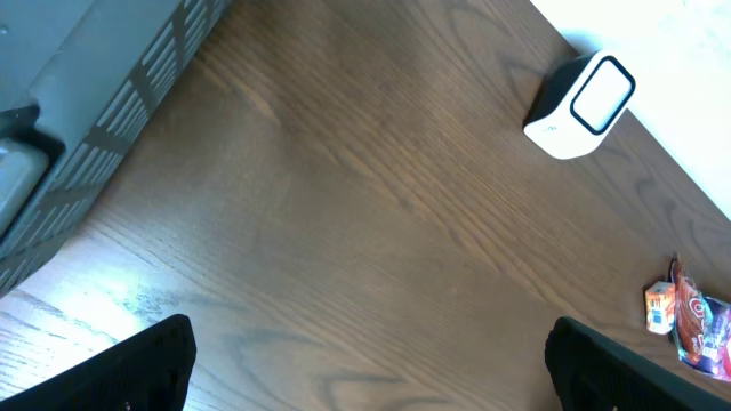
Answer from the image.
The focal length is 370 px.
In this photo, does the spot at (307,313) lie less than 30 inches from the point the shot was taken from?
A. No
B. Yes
B
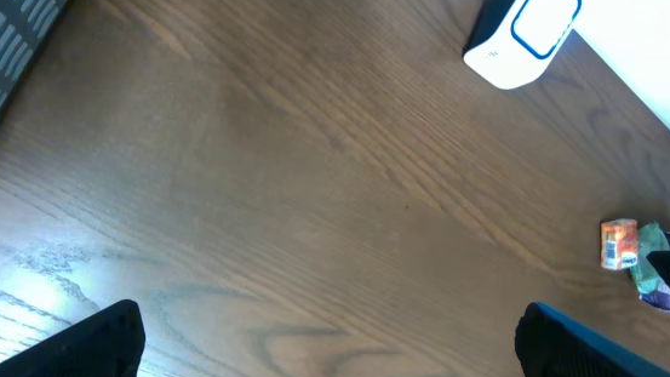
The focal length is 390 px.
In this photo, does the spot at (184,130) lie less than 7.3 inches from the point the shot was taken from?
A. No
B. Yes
A
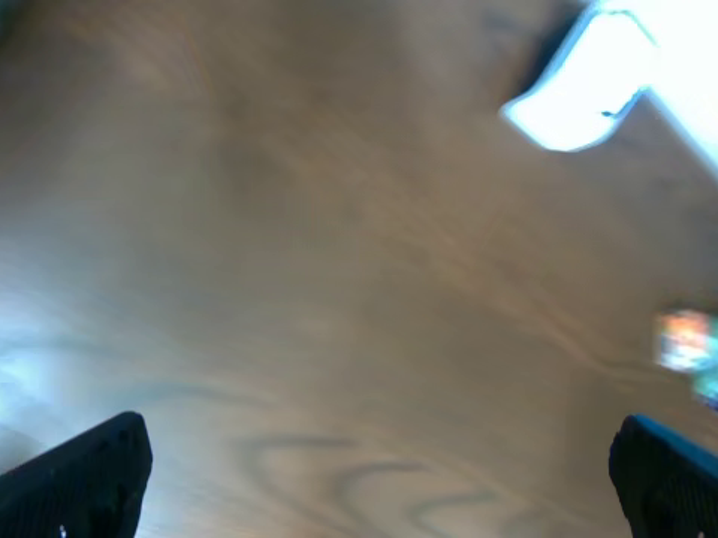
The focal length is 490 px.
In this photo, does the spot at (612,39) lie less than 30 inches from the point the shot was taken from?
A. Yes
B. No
A
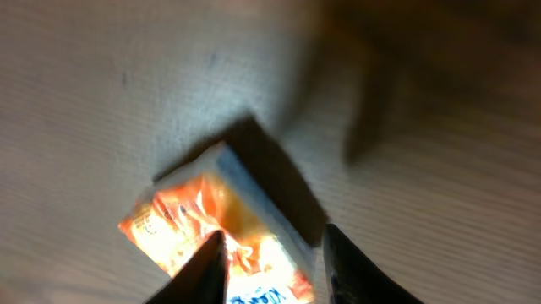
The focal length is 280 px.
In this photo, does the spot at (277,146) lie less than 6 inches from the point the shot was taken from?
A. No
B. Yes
B
